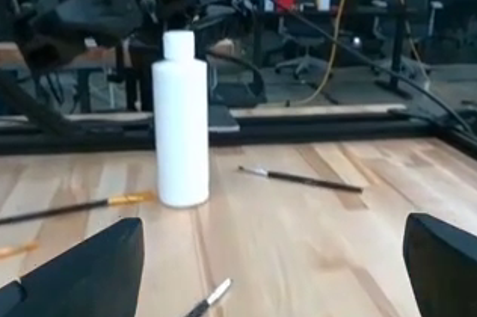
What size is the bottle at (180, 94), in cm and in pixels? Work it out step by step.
Actual size ≈ 16.3 cm
Opposite edges: (179, 30), (182, 207)
Size in the image = √((182 - 179)² + (207 - 30)²) = 177 px
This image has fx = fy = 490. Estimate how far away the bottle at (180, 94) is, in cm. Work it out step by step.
Depth = focal length · actual size / size in the image = 490 · 16.3 / 177 = 45.1 cm
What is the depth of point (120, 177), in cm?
54.7
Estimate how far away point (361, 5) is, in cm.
452.9
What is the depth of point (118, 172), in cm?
55.7
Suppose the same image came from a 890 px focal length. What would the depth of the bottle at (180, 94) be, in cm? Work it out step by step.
Depth = focal length · actual size / size in the image = 890 · 16.3 / 177 = 82.0 cm
